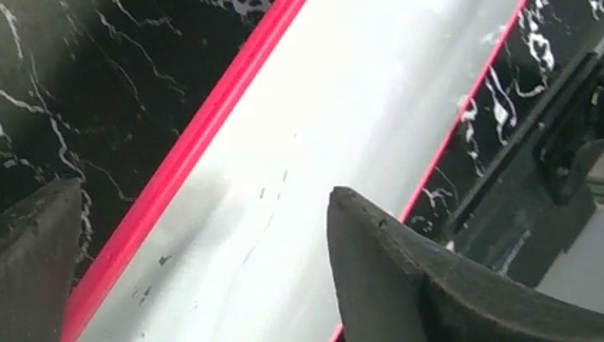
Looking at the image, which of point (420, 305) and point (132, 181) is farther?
point (132, 181)

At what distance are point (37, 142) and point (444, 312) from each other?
267 mm

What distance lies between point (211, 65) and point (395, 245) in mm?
270

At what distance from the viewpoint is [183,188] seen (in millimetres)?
143

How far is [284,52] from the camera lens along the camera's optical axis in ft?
0.517

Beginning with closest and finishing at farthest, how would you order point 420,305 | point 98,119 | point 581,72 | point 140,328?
point 420,305, point 140,328, point 98,119, point 581,72

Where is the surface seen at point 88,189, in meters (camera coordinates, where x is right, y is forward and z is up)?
(-0.114, 0.320, -0.010)

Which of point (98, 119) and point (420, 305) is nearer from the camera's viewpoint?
point (420, 305)

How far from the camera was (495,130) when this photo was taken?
539 millimetres

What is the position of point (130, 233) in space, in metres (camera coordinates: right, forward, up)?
(-0.038, 0.135, -0.014)

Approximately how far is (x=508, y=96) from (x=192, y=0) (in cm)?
31.0

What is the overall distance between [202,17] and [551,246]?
41.7 centimetres

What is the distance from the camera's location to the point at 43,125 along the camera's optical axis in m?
0.300

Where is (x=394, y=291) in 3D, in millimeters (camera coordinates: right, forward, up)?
(14, 99, -18)

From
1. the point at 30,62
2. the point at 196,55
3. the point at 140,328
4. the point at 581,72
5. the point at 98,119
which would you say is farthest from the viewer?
the point at 581,72

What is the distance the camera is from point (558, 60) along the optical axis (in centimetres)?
58.5

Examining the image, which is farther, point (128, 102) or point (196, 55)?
point (196, 55)

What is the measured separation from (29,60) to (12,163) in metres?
0.052

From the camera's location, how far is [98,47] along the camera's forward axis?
31.2 centimetres

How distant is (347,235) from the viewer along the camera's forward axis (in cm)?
12.8

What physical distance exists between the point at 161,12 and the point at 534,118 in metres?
0.370

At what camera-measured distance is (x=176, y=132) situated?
1.144 feet

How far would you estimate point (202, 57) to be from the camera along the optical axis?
35.3 centimetres
